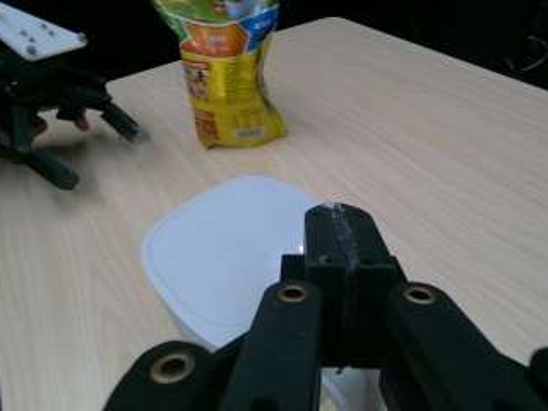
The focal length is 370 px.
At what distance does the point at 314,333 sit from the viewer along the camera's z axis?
0.199ft

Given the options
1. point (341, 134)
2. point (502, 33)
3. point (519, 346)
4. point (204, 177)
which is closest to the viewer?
point (519, 346)

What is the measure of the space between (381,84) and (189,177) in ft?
0.926

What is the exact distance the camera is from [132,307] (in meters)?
0.273

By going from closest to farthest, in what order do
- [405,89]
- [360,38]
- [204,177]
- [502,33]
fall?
[204,177] < [405,89] < [360,38] < [502,33]

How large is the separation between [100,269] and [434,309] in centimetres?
29.2

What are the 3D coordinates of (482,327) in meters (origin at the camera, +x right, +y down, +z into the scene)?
(0.134, 0.079, 0.230)

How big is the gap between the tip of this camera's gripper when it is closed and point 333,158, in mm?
274

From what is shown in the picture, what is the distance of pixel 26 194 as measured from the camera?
38.7 centimetres

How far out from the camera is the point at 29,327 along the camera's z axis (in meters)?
0.269

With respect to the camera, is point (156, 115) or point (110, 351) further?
point (156, 115)

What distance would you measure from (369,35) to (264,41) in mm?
343

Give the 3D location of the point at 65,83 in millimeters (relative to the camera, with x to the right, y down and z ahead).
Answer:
(-208, -123, 385)

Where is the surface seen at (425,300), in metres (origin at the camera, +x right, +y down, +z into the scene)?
(0.028, 0.018, 0.067)

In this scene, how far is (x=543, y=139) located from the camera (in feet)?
1.199

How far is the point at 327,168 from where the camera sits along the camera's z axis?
0.365m

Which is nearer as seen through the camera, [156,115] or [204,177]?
[204,177]

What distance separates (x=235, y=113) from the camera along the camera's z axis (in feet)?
1.229

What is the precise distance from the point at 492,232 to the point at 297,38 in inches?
19.01

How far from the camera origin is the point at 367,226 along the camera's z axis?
94 millimetres

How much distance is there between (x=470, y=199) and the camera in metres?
0.314

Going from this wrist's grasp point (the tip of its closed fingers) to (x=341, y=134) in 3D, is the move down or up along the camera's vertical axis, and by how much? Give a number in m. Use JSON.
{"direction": "up", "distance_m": 0.085}

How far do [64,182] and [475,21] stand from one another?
1491 mm

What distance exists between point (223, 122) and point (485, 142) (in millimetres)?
271

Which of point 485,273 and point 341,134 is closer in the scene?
point 485,273

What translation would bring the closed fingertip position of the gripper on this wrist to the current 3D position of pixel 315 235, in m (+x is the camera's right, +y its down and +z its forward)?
(-0.006, 0.001, -0.021)

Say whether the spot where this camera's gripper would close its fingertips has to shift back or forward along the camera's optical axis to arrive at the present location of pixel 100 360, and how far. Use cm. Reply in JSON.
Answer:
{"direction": "forward", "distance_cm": 13.4}
